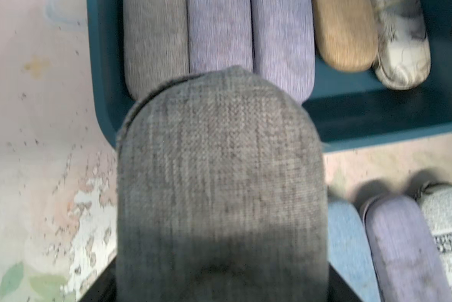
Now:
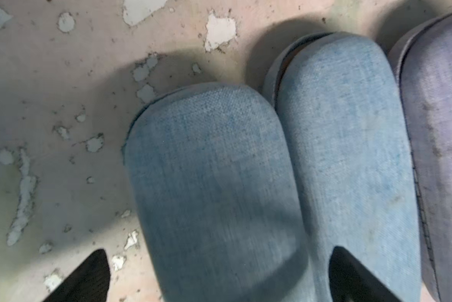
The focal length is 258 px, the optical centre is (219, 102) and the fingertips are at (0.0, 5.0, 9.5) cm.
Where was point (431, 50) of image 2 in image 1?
[376, 211]
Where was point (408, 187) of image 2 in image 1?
[372, 281]
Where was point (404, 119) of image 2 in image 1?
[368, 243]
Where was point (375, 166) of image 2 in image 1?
[352, 264]
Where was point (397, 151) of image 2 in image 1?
[363, 259]
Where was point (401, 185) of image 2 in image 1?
[367, 278]
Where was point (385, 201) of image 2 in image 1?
[358, 285]
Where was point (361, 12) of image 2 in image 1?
[347, 185]
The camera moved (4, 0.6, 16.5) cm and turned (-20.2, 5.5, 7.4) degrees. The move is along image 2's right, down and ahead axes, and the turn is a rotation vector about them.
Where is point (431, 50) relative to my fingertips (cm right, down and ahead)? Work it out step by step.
Same point in image 1: (376, 211)
Lens distortion: small
Without the rotation = (376, 211) rotated by (20.2, -5.5, -7.4) degrees = (341, 95)
Disparity in x = 341 - 431 = -90 px
Pixels from centre = 341 - 219 = 122 px
Depth = (focal length × move right - pixels from centre × move ahead) / disparity = (258 × 4 - 122 × 16.5) / (-90) = (1032 - 2013) / (-90) = -981 / (-90) = 10.9 cm
Right of the camera = (x - centre x) × depth / focal length = (431 - 219) × 10.9 / 258 = 9.0 cm
Down from the camera = (y - centre y) × depth / focal length = (50 - 102) × 10.9 / 258 = -2.2 cm
From the fingertips = (right, down, depth) - fingertips = (9.0, -2.2, 10.9) - (0.0, 5.0, 9.5) = (9.0, -7.2, 1.4) cm
If I closed now, would that point be between the fingertips? no
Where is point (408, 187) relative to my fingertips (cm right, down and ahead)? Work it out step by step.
Same point in image 1: (372, 281)
Lens distortion: small
Without the rotation = (372, 281) rotated by (20.2, -5.5, -7.4) degrees = (334, 149)
Disparity in x = 334 - 408 = -74 px
Pixels from centre = 334 - 219 = 115 px
Depth = (focal length × move right - pixels from centre × move ahead) / disparity = (258 × 4 - 115 × 16.5) / (-74) = (1032 - 1897.5) / (-74) = -865.5 / (-74) = 11.7 cm
Right of the camera ≈ 8.6 cm
Down from the camera ≈ 3.6 cm
From the fingertips = (right, down, depth) - fingertips = (8.6, 3.6, 11.7) - (0.0, 5.0, 9.5) = (8.6, -1.4, 2.2) cm
If I closed now, would that point be between the fingertips? no
